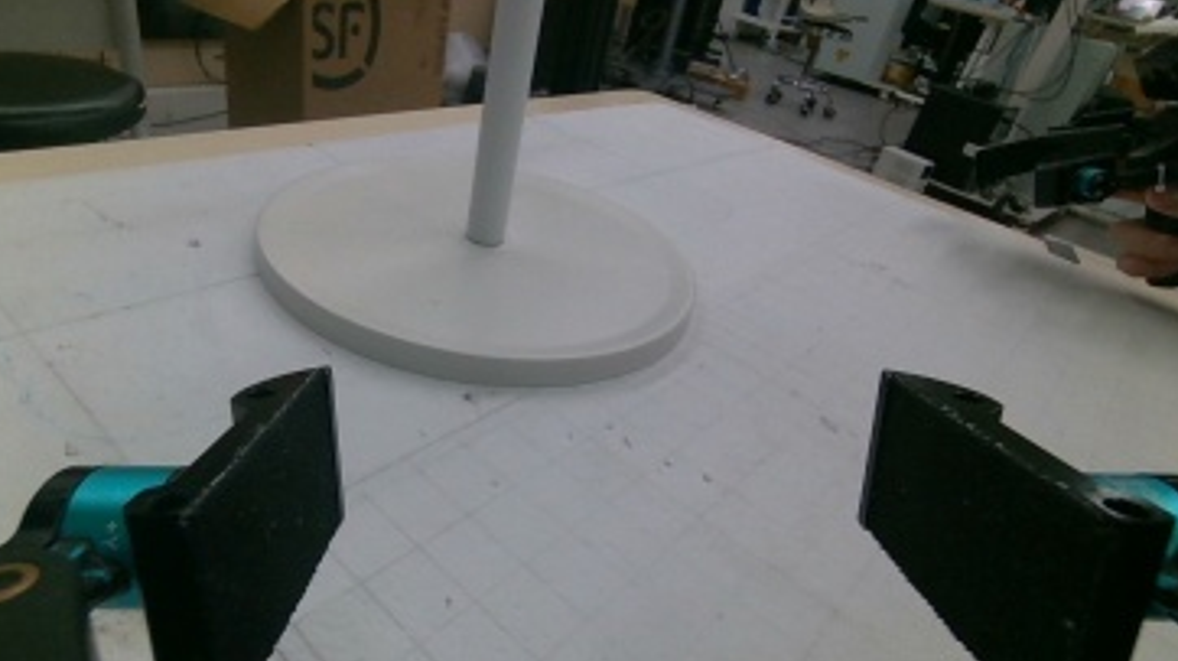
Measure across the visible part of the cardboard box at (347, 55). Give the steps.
Physical size ≈ 55.9 cm
Opposite edges: (229, 55), (444, 55)
Size in the image = 444 − 229 = 215 px
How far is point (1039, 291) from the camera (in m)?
0.462
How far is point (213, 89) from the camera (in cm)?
246.7
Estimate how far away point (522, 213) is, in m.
0.378
